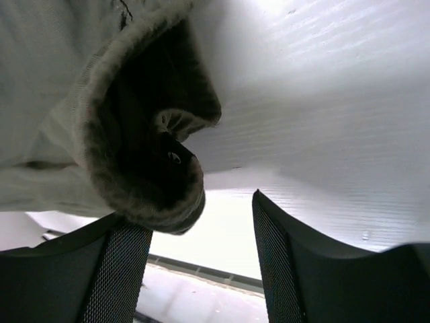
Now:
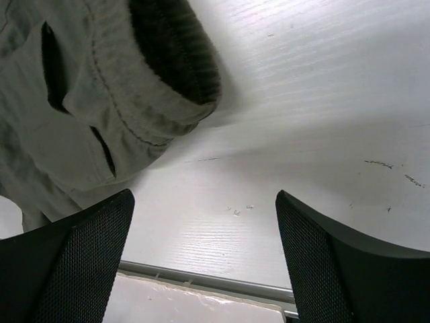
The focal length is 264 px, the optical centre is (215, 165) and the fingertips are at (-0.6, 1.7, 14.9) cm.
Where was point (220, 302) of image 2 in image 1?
[262, 301]
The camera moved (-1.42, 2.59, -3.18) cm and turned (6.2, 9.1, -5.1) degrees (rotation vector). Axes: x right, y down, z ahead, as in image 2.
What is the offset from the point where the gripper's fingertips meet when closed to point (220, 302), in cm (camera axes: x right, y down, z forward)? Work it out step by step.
In image 1: (262, 301)
Lens distortion: small
Without the rotation = (262, 301) rotated by (-6.2, -9.1, 5.1) degrees = (207, 339)
Parallax in y = 339 − 302 = 37 px
Pixels from centre = 339 − 165 = 174 px
Depth = (focal length × move down − pixels from centre × move ahead) ÷ parallax = (264 × 2.59 − 174 × (-3.18)) ÷ 37 = (683.76 − (-553.32)) ÷ 37 = 1237.08 ÷ 37 = 33.4 cm
Right of the camera = (x − centre x) × depth ÷ focal length = (220 − 215) × 33.4 ÷ 264 = 0.6 cm
Down from the camera = (y − centre y) × depth ÷ focal length = (302 − 165) × 33.4 ÷ 264 = 17.3 cm
From the fingertips = (right, down, depth) − fingertips = (0.6, 17.3, 33.4) − (-0.6, 1.7, 14.9) = (1.2, 15.6, 18.5) cm
If I closed now, would that point be between the fingertips? no
